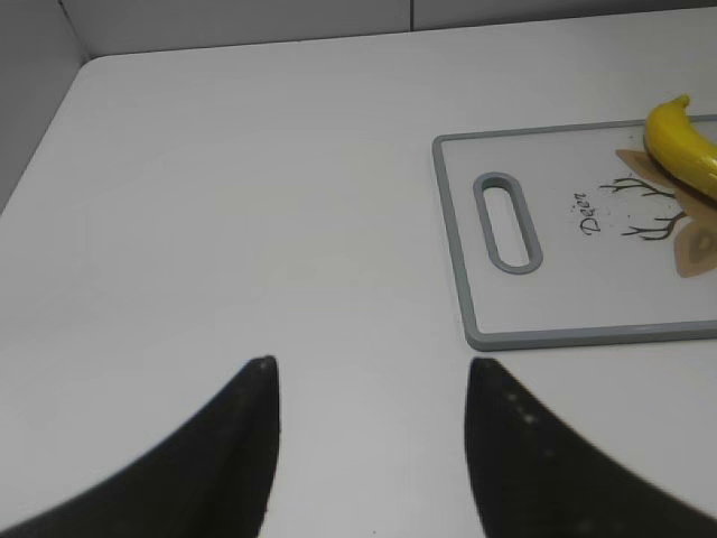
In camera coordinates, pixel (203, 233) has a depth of 46.8 cm.
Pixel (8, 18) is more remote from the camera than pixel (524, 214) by 8.0 cm.
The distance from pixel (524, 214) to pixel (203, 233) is 26.8 cm.
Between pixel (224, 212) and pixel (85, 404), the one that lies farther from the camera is pixel (224, 212).
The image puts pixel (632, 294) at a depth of 39.4 cm.
